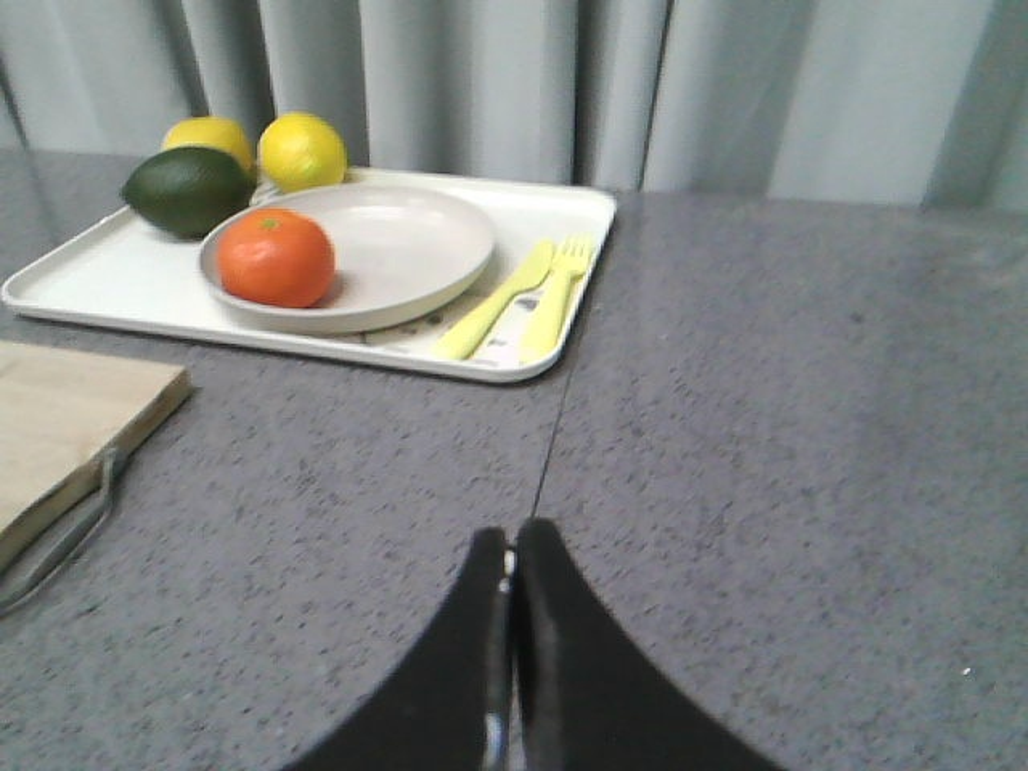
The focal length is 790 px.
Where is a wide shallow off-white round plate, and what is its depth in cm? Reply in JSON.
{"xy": [412, 248], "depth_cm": 58.9}
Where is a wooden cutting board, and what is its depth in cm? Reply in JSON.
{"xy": [73, 405], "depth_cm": 41.0}
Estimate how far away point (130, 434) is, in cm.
39.8
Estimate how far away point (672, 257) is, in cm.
58.0
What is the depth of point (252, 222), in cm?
48.8
